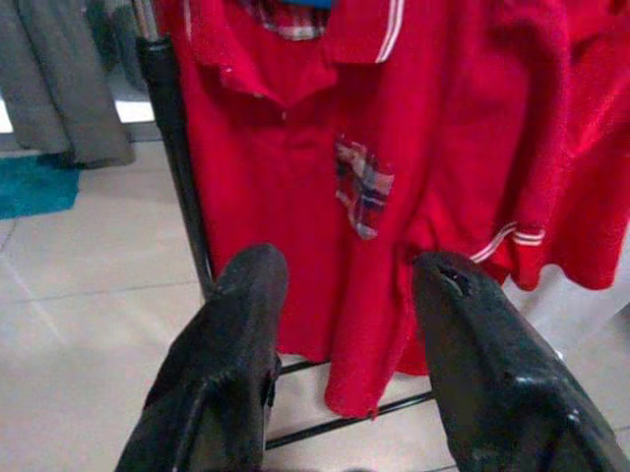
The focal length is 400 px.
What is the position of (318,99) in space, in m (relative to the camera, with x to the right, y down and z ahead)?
(0.000, -0.113, 0.334)

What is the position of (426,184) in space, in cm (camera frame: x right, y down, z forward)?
(9.0, -4.2, 33.3)

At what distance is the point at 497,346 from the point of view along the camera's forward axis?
0.063 metres

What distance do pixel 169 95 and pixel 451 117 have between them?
0.201 metres

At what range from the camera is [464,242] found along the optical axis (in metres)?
0.353

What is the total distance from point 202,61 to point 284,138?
0.097 m

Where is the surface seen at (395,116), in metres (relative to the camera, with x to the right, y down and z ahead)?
(0.056, -0.087, 0.293)

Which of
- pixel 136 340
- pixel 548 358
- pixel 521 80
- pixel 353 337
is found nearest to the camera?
pixel 548 358

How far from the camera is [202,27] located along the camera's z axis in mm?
295

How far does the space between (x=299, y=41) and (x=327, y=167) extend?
121mm

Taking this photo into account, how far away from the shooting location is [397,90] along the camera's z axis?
0.923 ft

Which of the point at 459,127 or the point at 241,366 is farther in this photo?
the point at 459,127

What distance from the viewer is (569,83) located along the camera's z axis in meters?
0.256

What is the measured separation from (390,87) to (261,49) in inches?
4.24

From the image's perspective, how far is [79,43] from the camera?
3.172 ft

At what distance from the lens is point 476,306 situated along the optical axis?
2.74 inches

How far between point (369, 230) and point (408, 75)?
0.493 ft

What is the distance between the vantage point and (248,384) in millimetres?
63

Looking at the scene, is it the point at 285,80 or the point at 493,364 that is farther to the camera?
the point at 285,80

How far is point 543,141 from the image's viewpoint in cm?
26.9

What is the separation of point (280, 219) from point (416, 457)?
554 millimetres

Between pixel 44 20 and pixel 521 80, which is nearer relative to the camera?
pixel 521 80

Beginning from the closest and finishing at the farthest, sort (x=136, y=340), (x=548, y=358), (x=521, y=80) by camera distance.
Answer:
(x=548, y=358), (x=521, y=80), (x=136, y=340)
